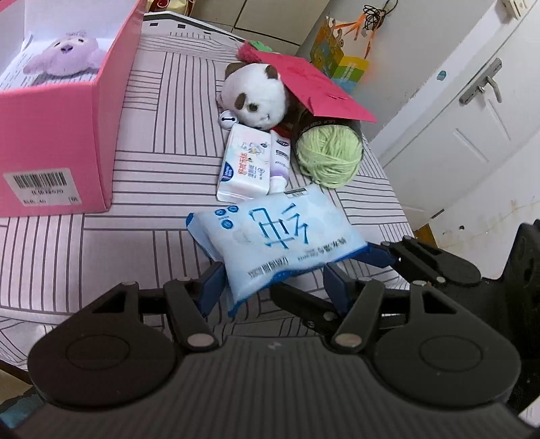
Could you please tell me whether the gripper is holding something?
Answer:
Yes, it is.
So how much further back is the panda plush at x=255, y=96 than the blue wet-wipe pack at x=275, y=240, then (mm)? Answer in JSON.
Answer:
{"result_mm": 62}
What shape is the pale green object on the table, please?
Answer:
Round, like a ball.
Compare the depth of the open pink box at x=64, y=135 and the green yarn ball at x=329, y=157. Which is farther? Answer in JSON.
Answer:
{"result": "green yarn ball"}
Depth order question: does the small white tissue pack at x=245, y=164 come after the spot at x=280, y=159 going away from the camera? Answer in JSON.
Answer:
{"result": false}
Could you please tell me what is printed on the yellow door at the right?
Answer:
The door at the right is white, not yellow, and no print can be seen on it.
